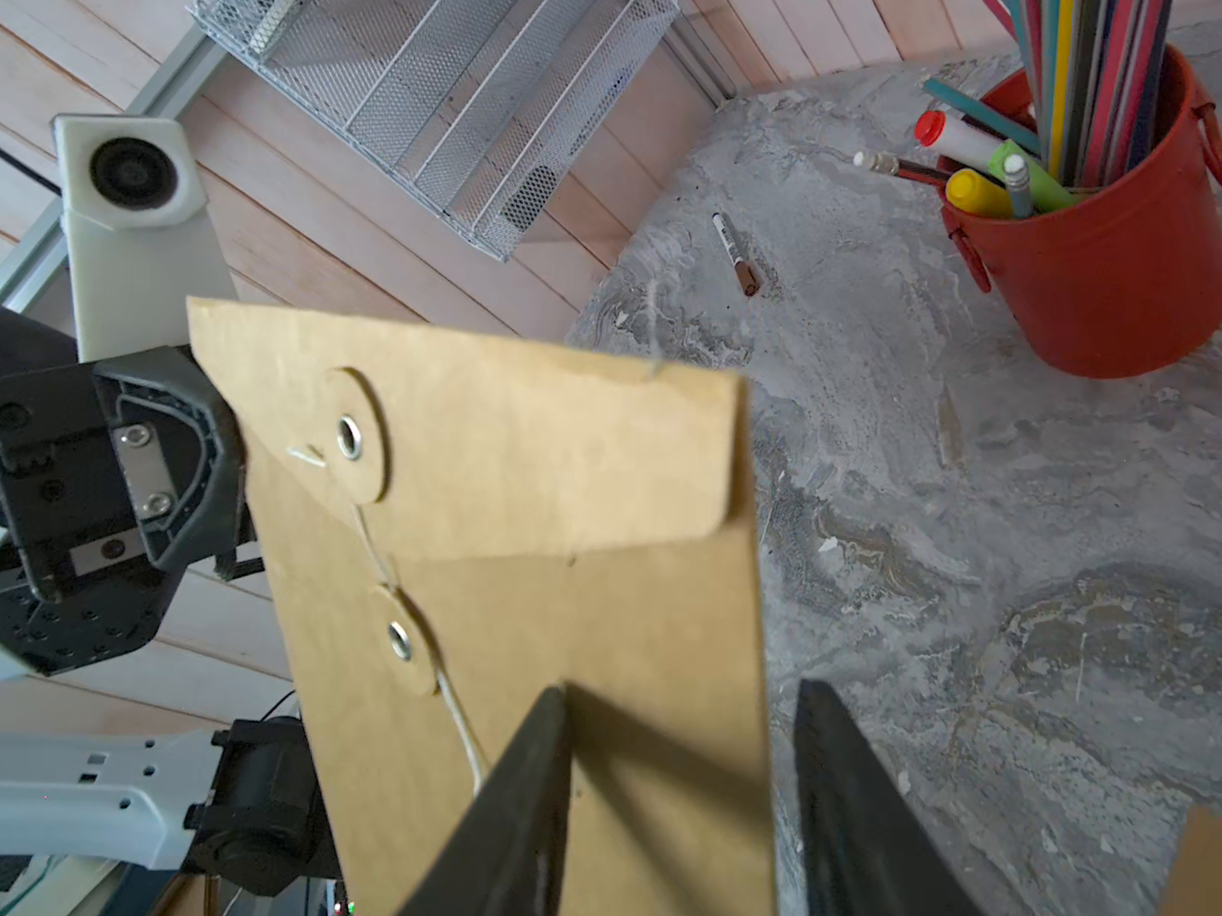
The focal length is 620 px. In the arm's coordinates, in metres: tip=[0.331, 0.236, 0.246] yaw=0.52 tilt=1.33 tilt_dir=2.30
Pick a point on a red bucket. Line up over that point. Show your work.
Red bucket: pixel (1110, 272)
Where the gripper would land: (693, 721)
Offset right in the picture ~ 0.098 m
Offset up in the picture ~ 0.181 m
Picture right, in the arm's axes = (cos(yaw), sin(yaw)) = (cos(0.52), sin(0.52)) = (0.868, 0.497)
Picture up, in the arm's axes = (-sin(yaw), cos(yaw)) = (-0.497, 0.868)
Move = offset right * picture right + offset up * picture up = 0.098 * (0.868, 0.497) + 0.181 * (-0.497, 0.868) = (-0.005, 0.206) m
Target = tip + move = (0.331, 0.236) + (-0.005, 0.206) = (0.326, 0.442) m
Length of the move = sqrt((-0.005)**2 + 0.206**2) = 0.206 m
Lined up already (within 0.02 m)? 0.206 >= 0.02, so no
